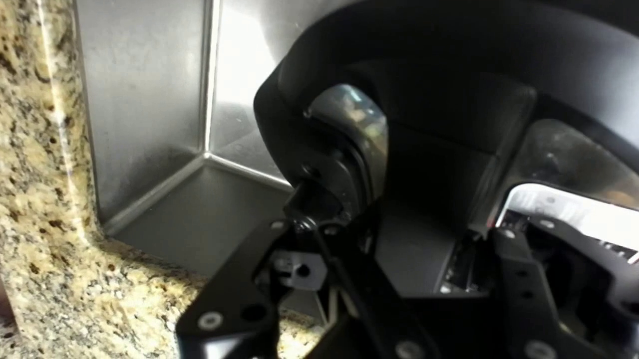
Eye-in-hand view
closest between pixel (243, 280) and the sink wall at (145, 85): Pixel (243, 280).
